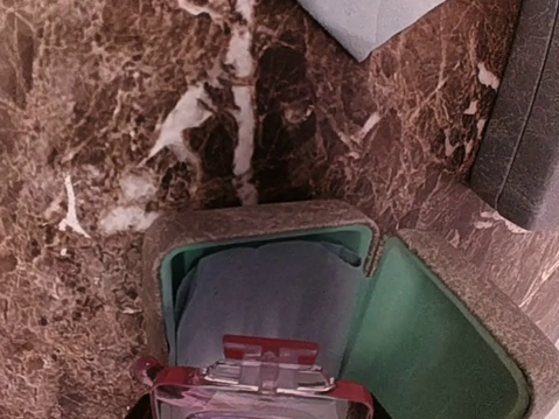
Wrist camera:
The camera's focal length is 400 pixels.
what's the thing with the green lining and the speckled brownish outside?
it's an open case, like one for glasses.
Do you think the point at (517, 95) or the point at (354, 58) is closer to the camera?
The point at (354, 58)
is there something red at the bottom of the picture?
yes, there is
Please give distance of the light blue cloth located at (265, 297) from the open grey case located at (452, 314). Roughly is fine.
0.05 m
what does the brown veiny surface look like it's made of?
marble or something like it
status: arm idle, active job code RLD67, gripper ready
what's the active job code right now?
the active job code is RLD67.
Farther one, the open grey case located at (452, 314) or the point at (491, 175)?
The point at (491, 175)
